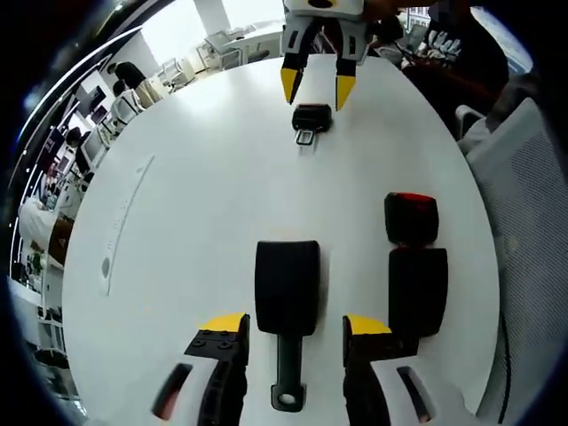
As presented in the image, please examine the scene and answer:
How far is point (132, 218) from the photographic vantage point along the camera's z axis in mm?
242

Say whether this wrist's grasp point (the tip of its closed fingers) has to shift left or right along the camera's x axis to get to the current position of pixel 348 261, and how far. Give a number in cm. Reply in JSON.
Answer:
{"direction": "right", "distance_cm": 4.6}

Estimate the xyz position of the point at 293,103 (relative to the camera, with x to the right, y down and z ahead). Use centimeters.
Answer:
(0.1, -21.1, 27.7)

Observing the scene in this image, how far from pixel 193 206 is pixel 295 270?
16.4 centimetres

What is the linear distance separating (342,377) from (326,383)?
15mm

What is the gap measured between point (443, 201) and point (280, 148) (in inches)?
8.43

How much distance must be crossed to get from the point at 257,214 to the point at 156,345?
8.42 inches

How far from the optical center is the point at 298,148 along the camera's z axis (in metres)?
0.23

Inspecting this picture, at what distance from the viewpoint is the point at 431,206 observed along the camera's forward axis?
137mm

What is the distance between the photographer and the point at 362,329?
8.0cm

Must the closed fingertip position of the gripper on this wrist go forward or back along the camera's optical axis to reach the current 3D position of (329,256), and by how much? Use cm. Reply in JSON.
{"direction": "forward", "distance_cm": 5.0}

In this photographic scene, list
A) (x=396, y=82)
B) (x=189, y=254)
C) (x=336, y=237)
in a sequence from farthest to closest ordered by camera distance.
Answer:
(x=396, y=82) → (x=189, y=254) → (x=336, y=237)

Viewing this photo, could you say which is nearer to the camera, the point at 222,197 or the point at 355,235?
the point at 355,235

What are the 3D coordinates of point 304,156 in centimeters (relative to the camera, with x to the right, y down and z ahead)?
(1.5, -8.3, 21.7)

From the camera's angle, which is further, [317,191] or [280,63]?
[280,63]

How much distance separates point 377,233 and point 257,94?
351 millimetres

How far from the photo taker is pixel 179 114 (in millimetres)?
371

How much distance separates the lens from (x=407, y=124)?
220mm

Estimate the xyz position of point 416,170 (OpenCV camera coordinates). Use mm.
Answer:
(151, -66, 186)

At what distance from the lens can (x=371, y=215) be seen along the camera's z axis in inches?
6.87

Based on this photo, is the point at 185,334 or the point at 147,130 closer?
the point at 185,334

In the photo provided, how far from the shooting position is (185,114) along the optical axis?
1.164ft

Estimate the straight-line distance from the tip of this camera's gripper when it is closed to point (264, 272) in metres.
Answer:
0.04

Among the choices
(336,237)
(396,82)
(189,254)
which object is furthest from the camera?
(396,82)

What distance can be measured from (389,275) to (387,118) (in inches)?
9.32

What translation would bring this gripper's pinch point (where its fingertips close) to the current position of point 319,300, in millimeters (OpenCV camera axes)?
(19, 6, 36)

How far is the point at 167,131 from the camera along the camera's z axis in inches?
13.39
